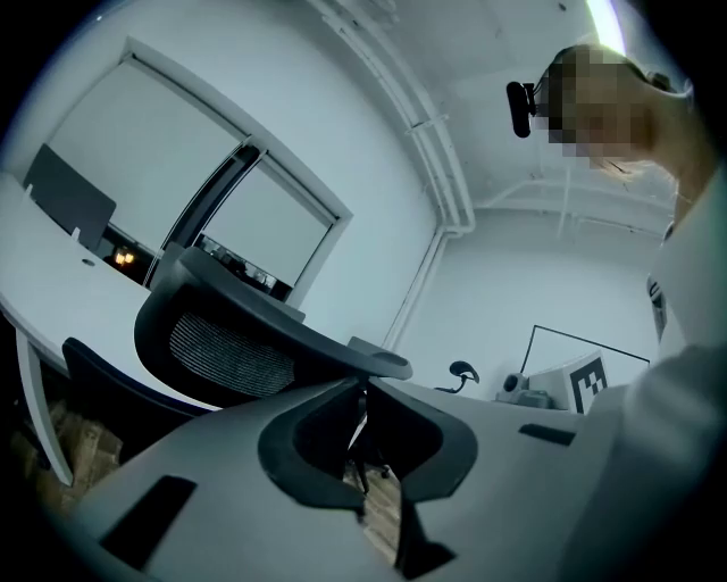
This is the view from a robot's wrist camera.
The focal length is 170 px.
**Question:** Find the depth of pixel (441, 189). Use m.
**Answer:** around 1.55 m

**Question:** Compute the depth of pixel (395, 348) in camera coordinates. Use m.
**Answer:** around 1.76 m

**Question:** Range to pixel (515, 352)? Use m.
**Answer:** around 1.24 m

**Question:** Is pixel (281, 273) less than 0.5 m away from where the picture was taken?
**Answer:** no

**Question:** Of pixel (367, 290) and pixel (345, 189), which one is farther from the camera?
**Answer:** pixel (367, 290)

